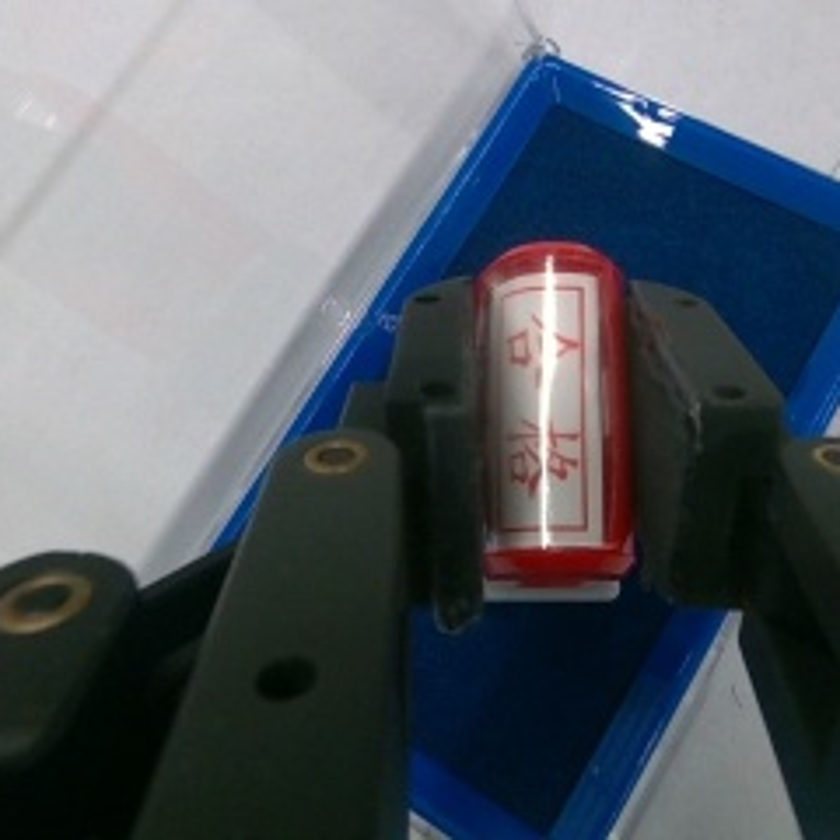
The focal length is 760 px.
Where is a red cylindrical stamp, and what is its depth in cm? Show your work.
Pixel: (551, 288)
Endpoints: (549, 242), (559, 585)
Size in pixels = √((559 − 549)² + (585 − 242)²) = 343 px
Actual size ≈ 4.8 cm
Distance from the camera = focal length × actual size / size in pixels = 760 × 4.8 / 343 = 10.6 cm
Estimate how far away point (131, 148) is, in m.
0.178
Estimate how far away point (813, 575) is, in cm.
6.9
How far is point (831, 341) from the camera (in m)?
0.133
